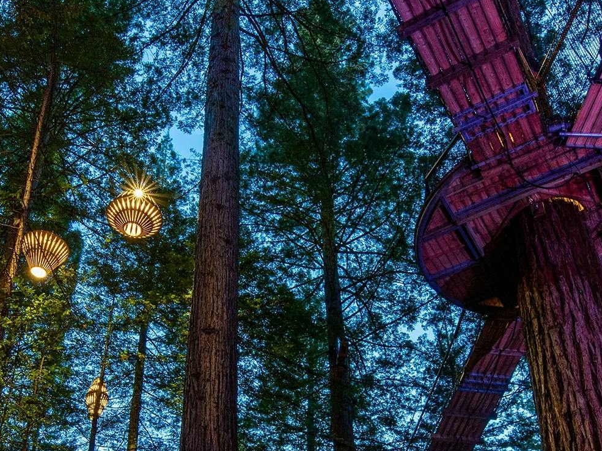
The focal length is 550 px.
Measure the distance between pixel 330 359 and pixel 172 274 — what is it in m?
3.04

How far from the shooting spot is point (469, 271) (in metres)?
5.74

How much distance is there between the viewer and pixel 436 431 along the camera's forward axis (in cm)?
672

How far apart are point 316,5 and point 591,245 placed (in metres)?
6.42

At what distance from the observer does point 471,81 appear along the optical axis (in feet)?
14.8

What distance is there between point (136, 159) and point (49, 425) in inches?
197

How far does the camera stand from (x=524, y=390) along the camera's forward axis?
14611 millimetres

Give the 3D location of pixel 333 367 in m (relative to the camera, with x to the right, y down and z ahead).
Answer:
(0.51, 2.31, 9.09)

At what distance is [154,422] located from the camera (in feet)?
39.7

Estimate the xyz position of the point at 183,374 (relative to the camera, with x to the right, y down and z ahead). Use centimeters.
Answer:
(-194, 243, 902)

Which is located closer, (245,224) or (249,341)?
(249,341)

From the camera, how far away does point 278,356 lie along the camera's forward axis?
8473 millimetres

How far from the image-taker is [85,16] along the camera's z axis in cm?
813

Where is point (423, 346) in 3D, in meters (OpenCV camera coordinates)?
(2.51, 2.50, 11.60)

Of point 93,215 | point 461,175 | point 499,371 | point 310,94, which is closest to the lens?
point 461,175

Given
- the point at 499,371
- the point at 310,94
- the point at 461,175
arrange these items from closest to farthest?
the point at 461,175
the point at 499,371
the point at 310,94

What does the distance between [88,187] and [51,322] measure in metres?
3.52

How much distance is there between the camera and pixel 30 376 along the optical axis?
4987mm

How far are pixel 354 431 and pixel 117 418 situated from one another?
466 cm

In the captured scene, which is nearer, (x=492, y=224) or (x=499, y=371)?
(x=492, y=224)

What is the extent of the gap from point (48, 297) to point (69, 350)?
1173 millimetres

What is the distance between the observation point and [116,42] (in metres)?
8.03

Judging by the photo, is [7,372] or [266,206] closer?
[7,372]
